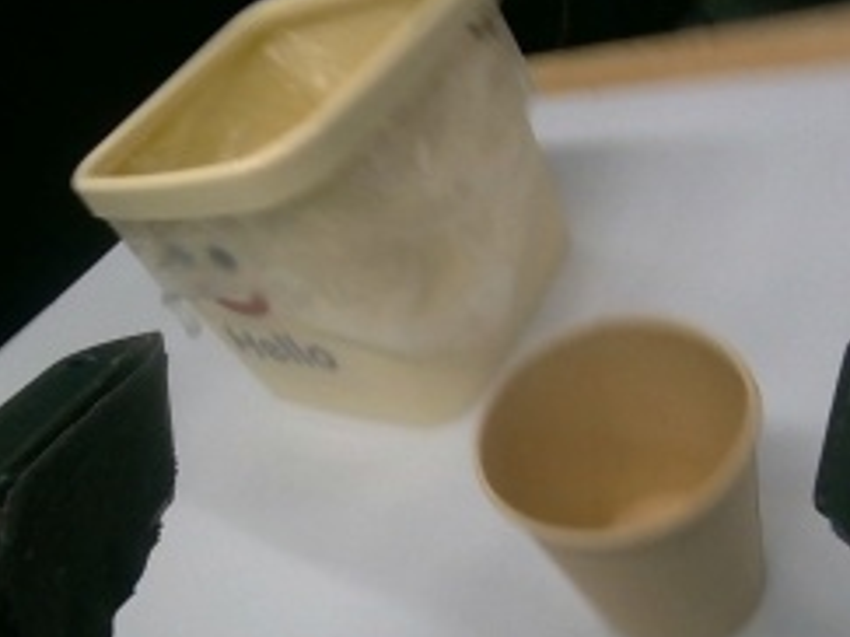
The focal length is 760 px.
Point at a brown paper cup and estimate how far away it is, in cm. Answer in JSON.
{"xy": [617, 435], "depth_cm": 24.6}
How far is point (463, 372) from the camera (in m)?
0.328
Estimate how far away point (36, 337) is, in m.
0.607
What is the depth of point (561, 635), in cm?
24.7
